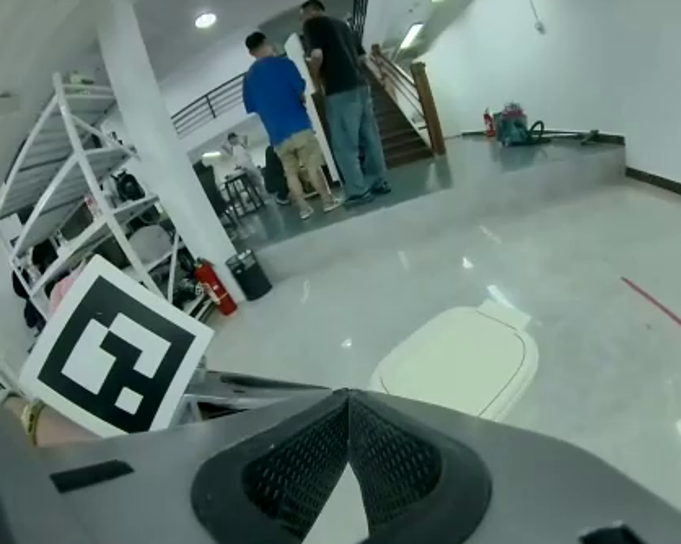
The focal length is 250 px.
[request] Along the viewing direction, how far away is the bin seen at (250, 276)?
[reply] ~1.74 m
[request] What's the difference between how far the point at (422, 199) is and how far the point at (341, 346) is from the camera?
[reply] ~0.53 m
[request] Distance from camera to the point at (290, 149): does it exceed 0.9 m?
[reply] yes
[request] Can you estimate how far the point at (290, 149) is from the point at (478, 124)?
[reply] ~3.69 m
[request] Estimate the distance between the camera and the point at (478, 124).
[reply] ~3.60 m
[request] Give me the depth of the point at (248, 321).
[reply] ~1.55 m
[request] Estimate the distance between the camera and the point at (215, 155).
[reply] ~6.91 m
[request] What's the depth of the point at (263, 368) in this frame?
[reply] ~1.11 m
